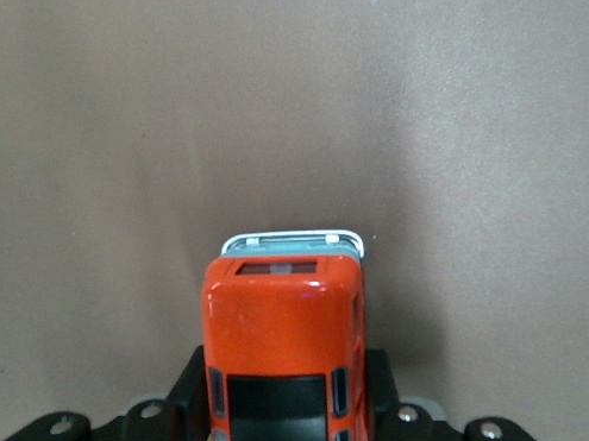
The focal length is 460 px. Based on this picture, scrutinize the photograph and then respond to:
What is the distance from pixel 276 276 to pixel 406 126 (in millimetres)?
77

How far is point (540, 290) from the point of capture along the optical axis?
0.165 meters

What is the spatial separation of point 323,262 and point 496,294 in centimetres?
7.8

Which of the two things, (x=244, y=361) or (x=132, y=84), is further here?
(x=132, y=84)

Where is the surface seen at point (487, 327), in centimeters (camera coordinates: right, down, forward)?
(7.3, 4.0, 17.0)

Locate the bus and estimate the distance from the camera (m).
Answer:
(284, 384), 0.128 m

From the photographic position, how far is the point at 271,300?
0.126 metres

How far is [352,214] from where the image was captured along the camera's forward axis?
0.565ft

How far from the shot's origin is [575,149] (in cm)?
15.7

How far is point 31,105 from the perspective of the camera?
187 mm

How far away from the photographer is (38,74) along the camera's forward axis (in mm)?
184

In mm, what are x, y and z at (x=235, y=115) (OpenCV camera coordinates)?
(-22, -40, 174)

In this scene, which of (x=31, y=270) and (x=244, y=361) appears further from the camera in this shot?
(x=31, y=270)

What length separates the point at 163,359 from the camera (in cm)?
19.2

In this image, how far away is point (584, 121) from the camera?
155mm

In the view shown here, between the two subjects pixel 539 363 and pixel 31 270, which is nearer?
pixel 539 363

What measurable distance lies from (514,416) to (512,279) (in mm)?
54

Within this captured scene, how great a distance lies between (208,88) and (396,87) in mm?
70
